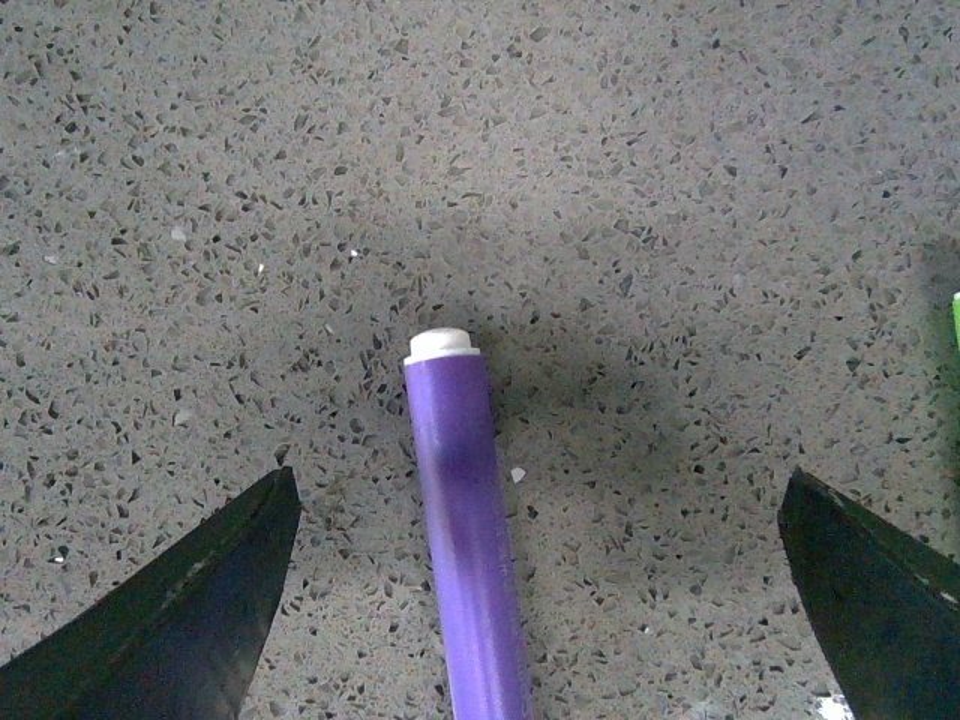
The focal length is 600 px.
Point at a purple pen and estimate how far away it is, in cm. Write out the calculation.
Position in the image: (464, 557)
Opposite edges: (426, 532), (506, 520)
Size in pixels = √((506 − 426)² + (532 − 520)²) = 81 px
Physical size ≈ 1.6 cm
Depth = focal length × physical size / size in pixels = 600 × 1.6 / 81 = 11.9 cm
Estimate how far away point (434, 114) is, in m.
0.14
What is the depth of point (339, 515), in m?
0.13
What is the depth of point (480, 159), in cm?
13.5
